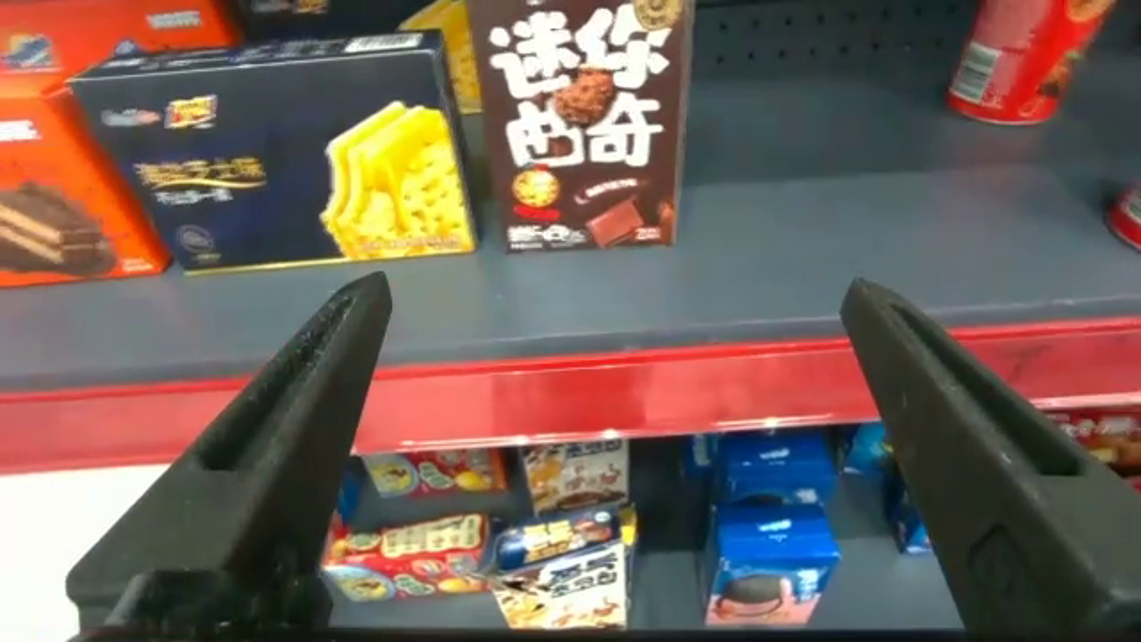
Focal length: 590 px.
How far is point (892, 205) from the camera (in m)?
0.329
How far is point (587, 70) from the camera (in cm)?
24.7
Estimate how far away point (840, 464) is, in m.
0.654
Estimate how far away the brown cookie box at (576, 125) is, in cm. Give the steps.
True size ≈ 8.8 cm
Edges: (485, 125), (683, 125)
Apparent size = 683 - 485 = 198 px
Depth = focal length × true size / apparent size = 590 × 8.8 / 198 = 26.2 cm
